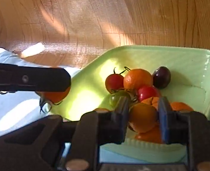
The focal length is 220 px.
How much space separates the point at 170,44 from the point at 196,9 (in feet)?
0.25

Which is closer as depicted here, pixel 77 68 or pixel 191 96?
pixel 191 96

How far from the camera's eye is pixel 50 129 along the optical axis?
8.6 centimetres

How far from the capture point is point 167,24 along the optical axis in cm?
32.1

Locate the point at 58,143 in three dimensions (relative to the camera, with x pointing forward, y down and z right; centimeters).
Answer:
(8.8, 2.4, -1.9)

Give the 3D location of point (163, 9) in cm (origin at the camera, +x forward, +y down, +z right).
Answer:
(30.7, -11.2, 8.6)

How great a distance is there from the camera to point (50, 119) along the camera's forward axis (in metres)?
0.09

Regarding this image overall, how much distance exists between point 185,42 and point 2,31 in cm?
54.5

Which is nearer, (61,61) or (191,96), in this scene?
(191,96)

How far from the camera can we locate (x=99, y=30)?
40.5cm

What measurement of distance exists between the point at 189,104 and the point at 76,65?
0.24 meters

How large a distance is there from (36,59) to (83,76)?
24.0 cm

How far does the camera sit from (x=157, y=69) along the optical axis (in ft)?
0.98

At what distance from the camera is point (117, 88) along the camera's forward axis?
1.004 feet

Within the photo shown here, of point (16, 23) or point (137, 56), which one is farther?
point (16, 23)

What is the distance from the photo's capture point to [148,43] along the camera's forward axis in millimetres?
363

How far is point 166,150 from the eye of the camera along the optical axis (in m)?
0.15

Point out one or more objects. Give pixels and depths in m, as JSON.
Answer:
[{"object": "smaller orange tomato", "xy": [142, 116], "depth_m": 0.138}, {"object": "orange mandarin", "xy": [137, 79], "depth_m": 0.282}, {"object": "red tomato", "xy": [114, 81], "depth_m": 0.309}, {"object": "pale green square tray", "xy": [194, 63], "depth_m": 0.280}]
